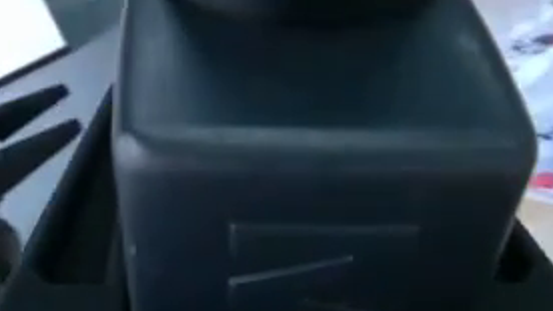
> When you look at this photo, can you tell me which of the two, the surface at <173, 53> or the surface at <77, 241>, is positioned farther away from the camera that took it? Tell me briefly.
the surface at <77, 241>
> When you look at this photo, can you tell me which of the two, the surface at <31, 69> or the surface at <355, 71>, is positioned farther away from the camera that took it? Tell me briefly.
the surface at <31, 69>
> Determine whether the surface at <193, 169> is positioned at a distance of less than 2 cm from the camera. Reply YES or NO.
NO
